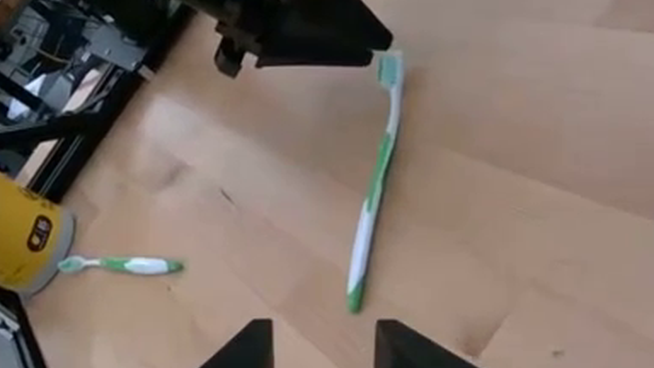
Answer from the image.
* **fingertip-to-toothbrush at column 392, row 67 lateral offset:** 6.9 centimeters to the right.
* **the toothbrush at column 392, row 67 axial distance ahead of gripper:** 30.9 centimeters.
